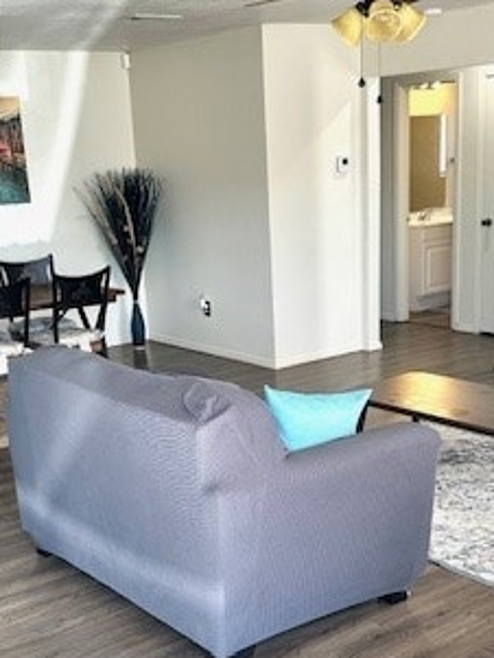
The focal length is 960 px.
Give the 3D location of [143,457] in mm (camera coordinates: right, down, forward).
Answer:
(-328, 407, 2993)

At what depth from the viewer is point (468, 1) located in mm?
6087

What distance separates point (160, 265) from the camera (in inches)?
323

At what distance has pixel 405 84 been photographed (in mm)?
8273

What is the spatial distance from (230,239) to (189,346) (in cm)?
113

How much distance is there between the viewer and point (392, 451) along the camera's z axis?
318 centimetres

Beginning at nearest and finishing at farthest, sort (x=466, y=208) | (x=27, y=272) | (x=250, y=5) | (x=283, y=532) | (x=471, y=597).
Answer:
(x=283, y=532)
(x=471, y=597)
(x=250, y=5)
(x=27, y=272)
(x=466, y=208)

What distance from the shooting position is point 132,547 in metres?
3.21

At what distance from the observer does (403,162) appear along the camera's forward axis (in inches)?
333

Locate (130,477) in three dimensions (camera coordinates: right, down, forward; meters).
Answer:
(-0.38, 0.49, 3.10)

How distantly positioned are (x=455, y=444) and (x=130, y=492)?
254cm

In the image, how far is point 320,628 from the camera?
3.28 metres

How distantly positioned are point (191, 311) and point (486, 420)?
4177mm

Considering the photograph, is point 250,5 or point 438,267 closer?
point 250,5

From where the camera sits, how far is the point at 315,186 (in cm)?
709

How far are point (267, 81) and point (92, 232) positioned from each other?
2.21m

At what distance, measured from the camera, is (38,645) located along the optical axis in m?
3.23

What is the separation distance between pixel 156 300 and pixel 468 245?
2.68 meters

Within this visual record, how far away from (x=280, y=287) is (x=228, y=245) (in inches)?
24.2

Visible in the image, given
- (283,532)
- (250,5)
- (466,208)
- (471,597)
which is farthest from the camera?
(466,208)

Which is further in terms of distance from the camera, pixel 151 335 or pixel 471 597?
pixel 151 335

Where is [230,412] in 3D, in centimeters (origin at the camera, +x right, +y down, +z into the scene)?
(-5, 24, 280)
